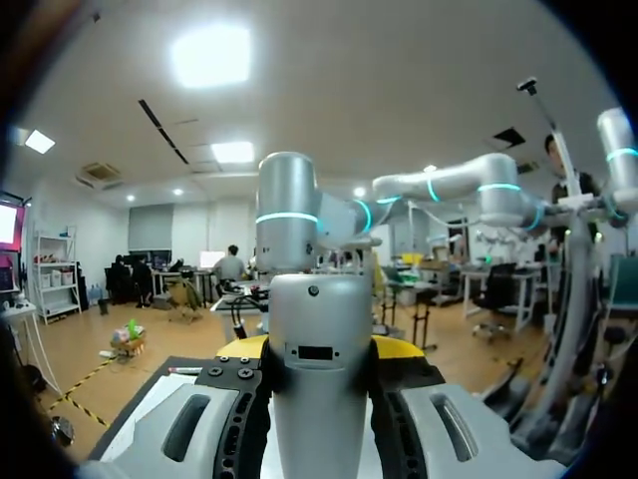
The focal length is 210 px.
the spot at pixel 442,244 vs the probe at pixel 319,400 depth delta: 3.88 m
the spot at pixel 445,135 vs the spot at pixel 267,233 depth delta: 1.97 m
the spot at pixel 155,205 vs the spot at pixel 275,127 depth delta: 1.77 m
the spot at pixel 426,139 vs the spot at pixel 219,308 depth delta: 1.25 m
point-to-point distance the probe at pixel 319,400–the spot at pixel 267,233: 0.25 m
